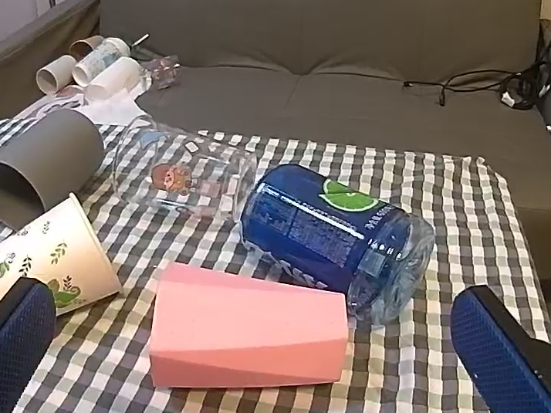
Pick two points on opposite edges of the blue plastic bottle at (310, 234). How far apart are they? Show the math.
Actual size ≈ 11.7 cm
Opposite edges: (245, 204), (417, 285)
Size in the image = √((417 − 245)² + (285 − 204)²) = 190 px
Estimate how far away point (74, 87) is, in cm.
110.9
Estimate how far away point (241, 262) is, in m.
0.326
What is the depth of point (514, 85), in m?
0.991
